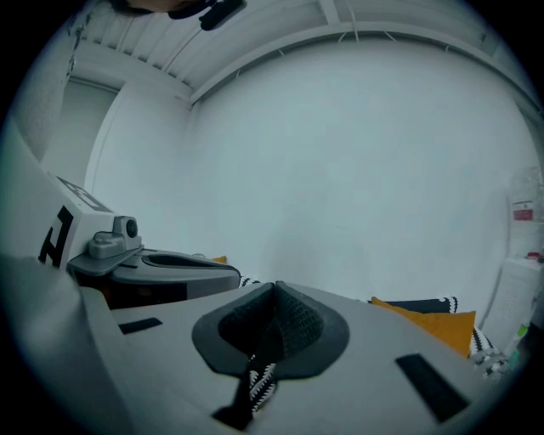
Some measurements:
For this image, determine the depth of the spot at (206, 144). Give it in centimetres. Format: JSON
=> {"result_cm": 118}
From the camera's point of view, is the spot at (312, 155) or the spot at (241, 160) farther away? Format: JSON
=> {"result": "spot at (241, 160)"}
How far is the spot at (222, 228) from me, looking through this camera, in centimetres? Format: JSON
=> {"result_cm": 100}
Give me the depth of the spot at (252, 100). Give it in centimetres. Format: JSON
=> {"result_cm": 92}
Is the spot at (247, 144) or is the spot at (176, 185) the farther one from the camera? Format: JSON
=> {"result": "spot at (176, 185)"}
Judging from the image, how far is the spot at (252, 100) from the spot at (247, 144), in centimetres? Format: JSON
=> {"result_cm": 50}
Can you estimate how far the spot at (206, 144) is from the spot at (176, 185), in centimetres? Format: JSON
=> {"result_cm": 69}
